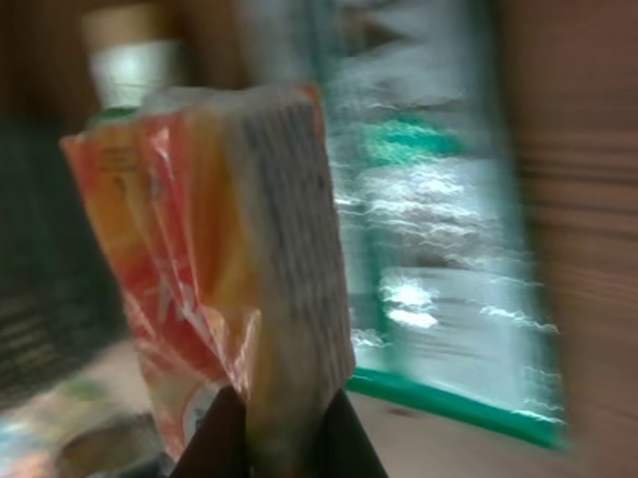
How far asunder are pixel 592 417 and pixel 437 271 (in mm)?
82

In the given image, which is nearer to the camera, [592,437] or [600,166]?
[600,166]

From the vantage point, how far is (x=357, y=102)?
0.756ft

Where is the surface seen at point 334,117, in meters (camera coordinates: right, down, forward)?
(0.007, -0.060, 0.246)

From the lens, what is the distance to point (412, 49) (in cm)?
20.0

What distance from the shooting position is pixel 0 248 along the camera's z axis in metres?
0.550

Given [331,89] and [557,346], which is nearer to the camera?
[557,346]

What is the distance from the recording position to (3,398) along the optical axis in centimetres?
54.7

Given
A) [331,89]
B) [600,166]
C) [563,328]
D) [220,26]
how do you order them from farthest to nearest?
[220,26] > [331,89] > [563,328] > [600,166]

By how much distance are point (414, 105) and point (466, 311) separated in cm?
9.1

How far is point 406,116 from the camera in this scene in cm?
21.3

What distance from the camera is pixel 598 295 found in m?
0.193

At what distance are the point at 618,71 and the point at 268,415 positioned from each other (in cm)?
16.1

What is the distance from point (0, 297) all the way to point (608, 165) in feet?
1.979

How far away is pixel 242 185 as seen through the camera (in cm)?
7.5

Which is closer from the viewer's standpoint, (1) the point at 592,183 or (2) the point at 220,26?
(1) the point at 592,183

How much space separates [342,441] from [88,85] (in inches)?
23.44

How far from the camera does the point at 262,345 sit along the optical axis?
7.8 cm

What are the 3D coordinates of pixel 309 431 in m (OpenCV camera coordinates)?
(-0.002, 0.031, 0.080)

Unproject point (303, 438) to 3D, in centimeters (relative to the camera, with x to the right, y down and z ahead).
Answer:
(-0.3, 3.2, 8.0)

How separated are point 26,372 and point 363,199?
20.41 inches

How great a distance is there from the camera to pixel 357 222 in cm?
25.5

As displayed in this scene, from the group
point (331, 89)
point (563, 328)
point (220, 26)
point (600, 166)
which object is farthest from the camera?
point (220, 26)
